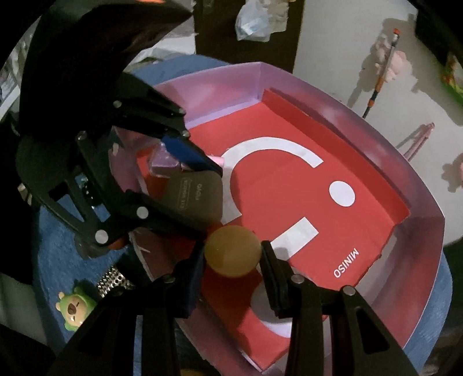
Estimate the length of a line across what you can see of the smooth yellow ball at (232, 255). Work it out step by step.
Physical size ≈ 3.4 cm
Opposite edges: (232, 225), (232, 277)
Size in pixels = 277 − 225 = 52 px
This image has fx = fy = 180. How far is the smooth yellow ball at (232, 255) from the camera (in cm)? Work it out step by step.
Distance from the camera = focal length × physical size ÷ size in pixels = 180 × 3.4 ÷ 52 = 11.8 cm
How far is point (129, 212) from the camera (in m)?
0.083
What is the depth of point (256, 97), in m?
0.249
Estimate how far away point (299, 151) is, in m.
0.194
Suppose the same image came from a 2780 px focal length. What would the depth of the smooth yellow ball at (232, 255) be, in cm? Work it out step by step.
Distance from the camera = focal length × physical size ÷ size in pixels = 2780 × 3.4 ÷ 52 = 181.8 cm
